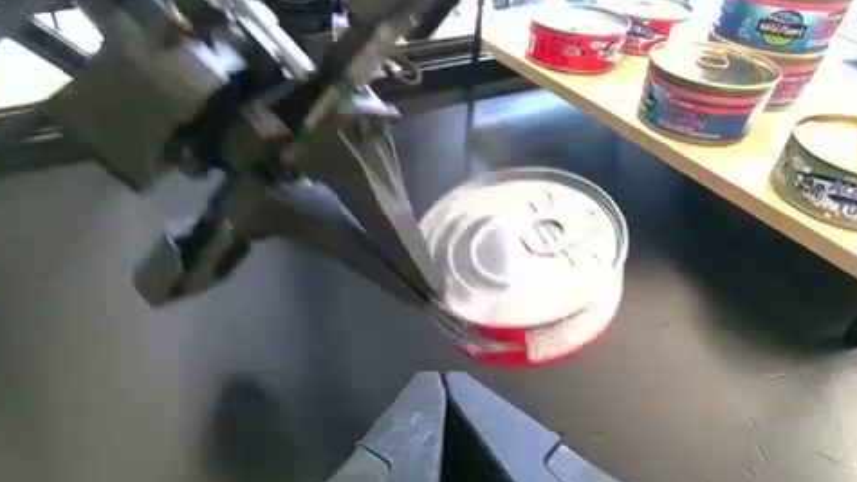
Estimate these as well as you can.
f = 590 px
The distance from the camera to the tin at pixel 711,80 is 401 mm.
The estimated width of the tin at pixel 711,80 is 77 mm.
